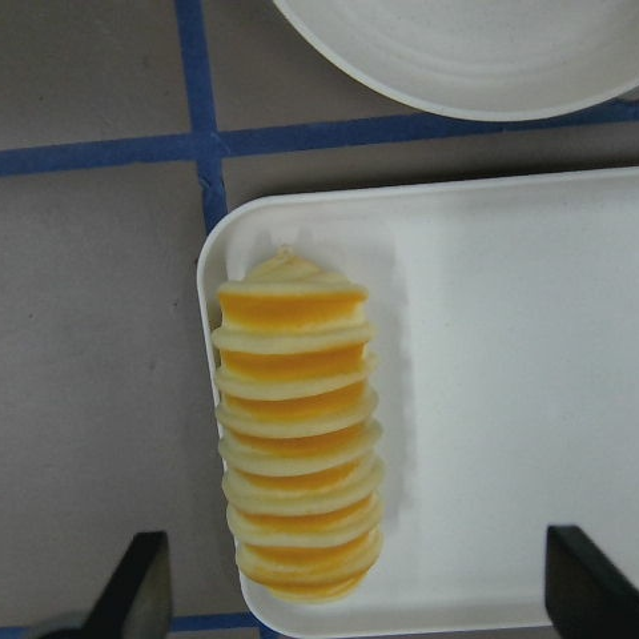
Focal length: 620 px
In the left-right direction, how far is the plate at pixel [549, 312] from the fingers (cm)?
9.2 centimeters right

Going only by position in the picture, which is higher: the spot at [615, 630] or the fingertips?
the fingertips

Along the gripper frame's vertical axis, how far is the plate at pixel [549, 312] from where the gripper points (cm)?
4.9 centimeters up

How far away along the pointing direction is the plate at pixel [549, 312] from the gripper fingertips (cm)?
around 11.3 centimeters

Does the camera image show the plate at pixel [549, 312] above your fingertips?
yes

